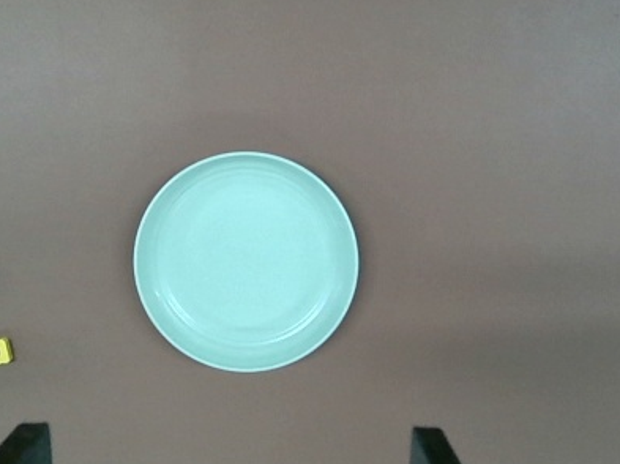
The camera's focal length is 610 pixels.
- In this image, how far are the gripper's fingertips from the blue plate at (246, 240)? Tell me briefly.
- Right now, the blue plate at (246, 240) is 0.397 meters from the gripper tips.
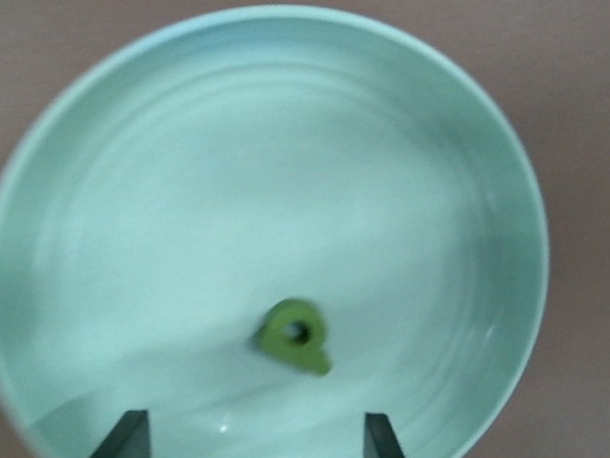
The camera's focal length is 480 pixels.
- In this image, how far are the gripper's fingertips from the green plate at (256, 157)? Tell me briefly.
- Right now, the green plate at (256, 157) is 0.096 meters from the gripper tips.
